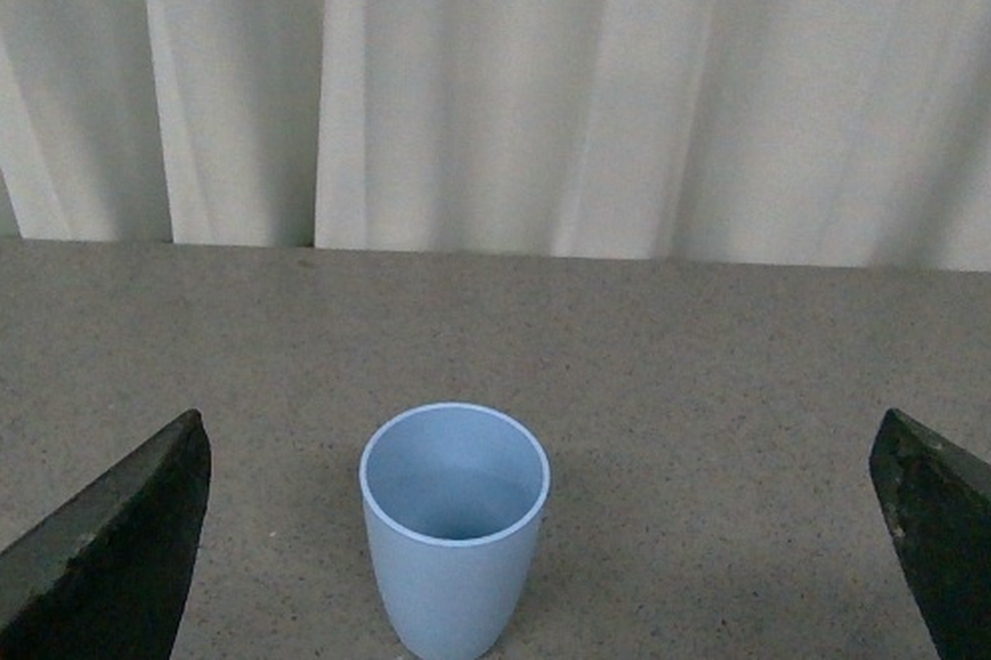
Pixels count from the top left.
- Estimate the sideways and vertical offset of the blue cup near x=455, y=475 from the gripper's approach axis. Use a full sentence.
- The alignment correction needed for the blue cup near x=455, y=475 in the tool frame is 1.0 cm to the left and 20.0 cm down.
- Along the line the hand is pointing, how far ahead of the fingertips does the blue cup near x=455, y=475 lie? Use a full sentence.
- The forward offset of the blue cup near x=455, y=475 from the gripper's fingertips along the gripper's pointing direction is 19.9 cm.
